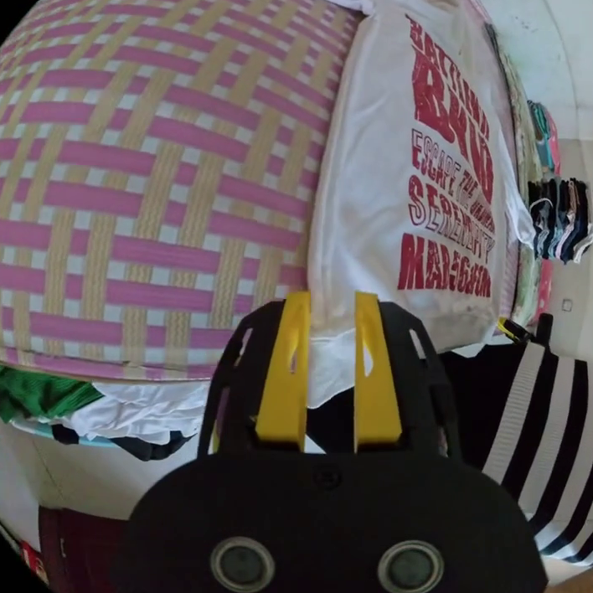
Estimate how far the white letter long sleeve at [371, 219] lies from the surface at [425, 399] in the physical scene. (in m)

0.153 meters.

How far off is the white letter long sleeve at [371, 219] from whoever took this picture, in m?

0.180 meters.

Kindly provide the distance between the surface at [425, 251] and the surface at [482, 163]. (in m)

0.318 meters.

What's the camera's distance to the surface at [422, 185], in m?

0.212 meters.

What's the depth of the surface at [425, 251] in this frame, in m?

0.228 meters.

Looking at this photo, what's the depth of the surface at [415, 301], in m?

0.228 meters.

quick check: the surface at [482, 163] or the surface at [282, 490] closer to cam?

The surface at [282, 490].

